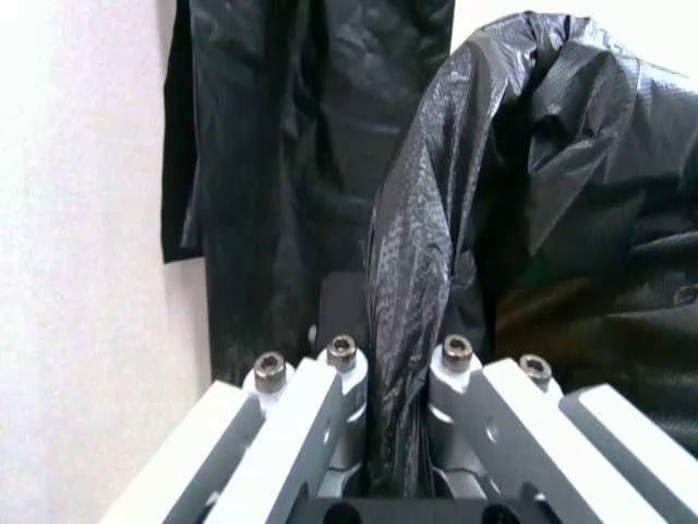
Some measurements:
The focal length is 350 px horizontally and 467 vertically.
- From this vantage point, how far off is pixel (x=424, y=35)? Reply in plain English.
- Roughly 0.354m from the viewpoint.
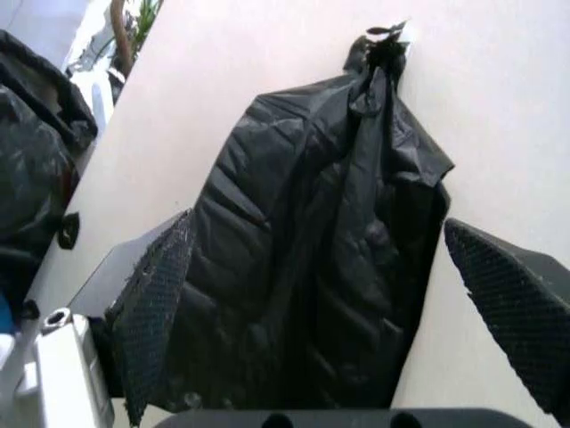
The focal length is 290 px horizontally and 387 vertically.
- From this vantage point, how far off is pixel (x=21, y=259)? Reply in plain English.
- Roughly 0.579m from the viewpoint.
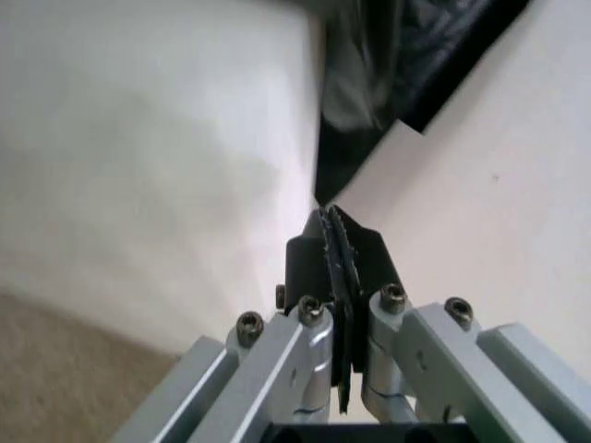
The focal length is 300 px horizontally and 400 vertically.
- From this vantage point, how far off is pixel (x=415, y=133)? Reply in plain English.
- Roughly 0.343m from the viewpoint.
